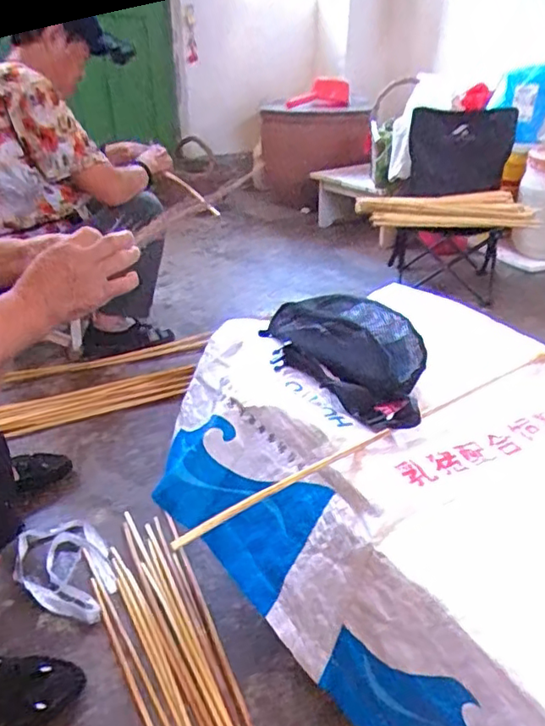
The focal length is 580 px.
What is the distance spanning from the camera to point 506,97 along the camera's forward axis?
5.612 feet

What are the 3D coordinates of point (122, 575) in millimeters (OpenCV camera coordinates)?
(-238, 337, 918)

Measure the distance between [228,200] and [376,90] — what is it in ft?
2.188

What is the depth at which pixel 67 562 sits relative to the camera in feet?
3.059

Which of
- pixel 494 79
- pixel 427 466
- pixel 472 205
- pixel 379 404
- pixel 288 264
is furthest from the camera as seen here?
pixel 494 79

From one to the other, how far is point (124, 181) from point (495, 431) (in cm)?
109.4

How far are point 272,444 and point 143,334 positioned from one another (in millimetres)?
884

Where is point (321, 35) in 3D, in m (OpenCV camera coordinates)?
(0.169, -1.138, 2.018)

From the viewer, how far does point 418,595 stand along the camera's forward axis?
0.541 m

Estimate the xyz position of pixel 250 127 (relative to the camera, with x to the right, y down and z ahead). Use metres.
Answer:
(-0.089, -0.977, 2.406)

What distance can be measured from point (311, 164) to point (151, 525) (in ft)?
5.487

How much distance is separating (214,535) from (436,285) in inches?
44.24

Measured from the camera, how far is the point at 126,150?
1.415m

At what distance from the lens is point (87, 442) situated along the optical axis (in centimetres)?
119.5

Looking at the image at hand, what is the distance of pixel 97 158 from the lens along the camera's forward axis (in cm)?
131.5

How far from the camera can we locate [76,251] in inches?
25.26

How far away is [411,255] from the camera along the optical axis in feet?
5.512

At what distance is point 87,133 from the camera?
1.157m

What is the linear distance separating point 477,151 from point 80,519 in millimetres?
1413

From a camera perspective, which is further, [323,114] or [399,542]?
[323,114]

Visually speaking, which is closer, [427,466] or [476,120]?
[427,466]

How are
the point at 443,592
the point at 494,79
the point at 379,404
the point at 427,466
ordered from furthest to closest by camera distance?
the point at 494,79, the point at 379,404, the point at 427,466, the point at 443,592

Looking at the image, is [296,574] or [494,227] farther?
[494,227]
